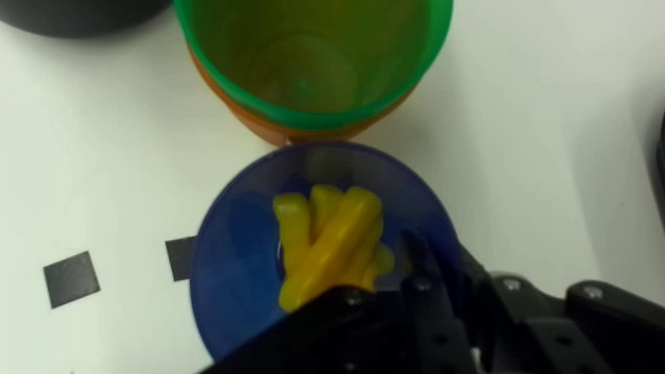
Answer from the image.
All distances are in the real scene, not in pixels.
Compute the norm of the vector from the spot at [193, 327] to the spot at [620, 241]. -> They're about 19.6 cm apart.
Looking at this photo, what's the depth of the spot at [15, 106]? -> About 21.8 cm.
How far back from the lens is the spot at [179, 162]? -> Somewhere near 22.0 cm.
